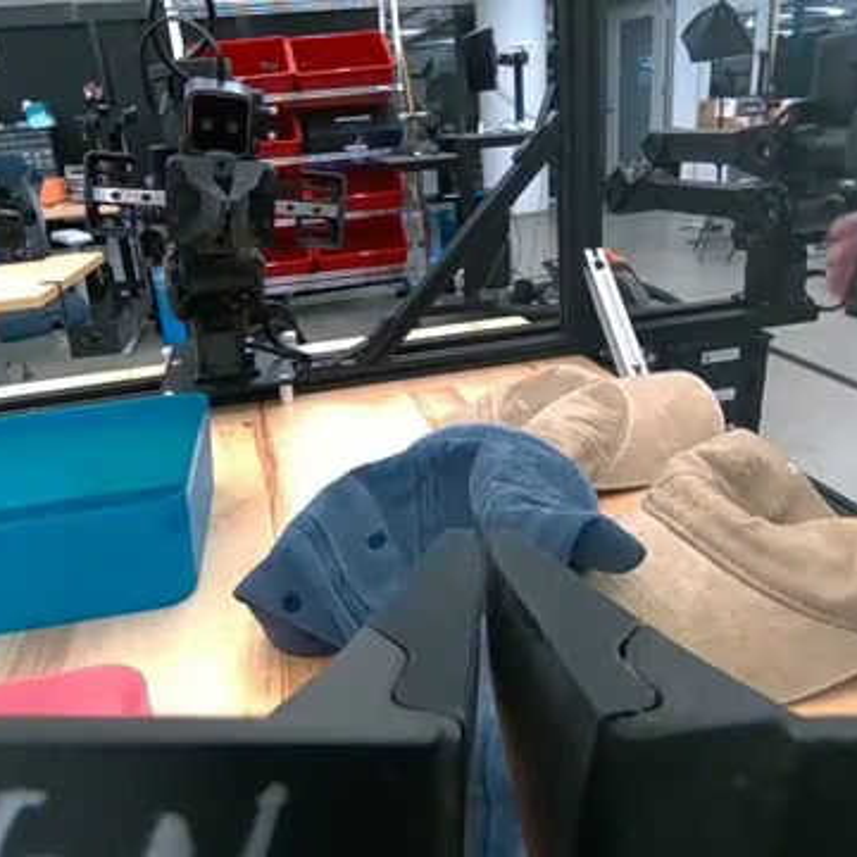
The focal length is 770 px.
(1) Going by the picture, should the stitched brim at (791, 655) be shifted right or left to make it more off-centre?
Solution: right
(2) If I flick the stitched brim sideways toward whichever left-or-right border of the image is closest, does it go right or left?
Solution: right
